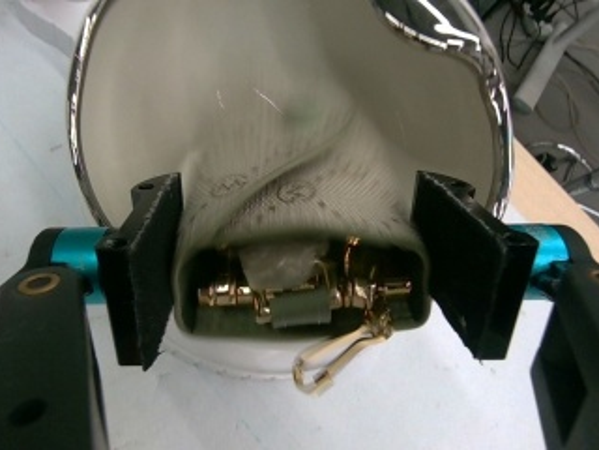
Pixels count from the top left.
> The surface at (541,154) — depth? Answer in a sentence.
Measured from the camera, the surface at (541,154) is 1230 millimetres away.
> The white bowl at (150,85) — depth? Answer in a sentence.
Measured from the camera, the white bowl at (150,85) is 111 millimetres away.
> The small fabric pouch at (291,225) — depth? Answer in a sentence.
Measured from the camera, the small fabric pouch at (291,225) is 84 millimetres away.
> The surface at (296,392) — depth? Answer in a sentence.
Measured from the camera, the surface at (296,392) is 178 millimetres away.
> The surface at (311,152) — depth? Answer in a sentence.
Measured from the camera, the surface at (311,152) is 95 millimetres away.
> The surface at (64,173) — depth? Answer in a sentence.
Measured from the camera, the surface at (64,173) is 174 millimetres away.
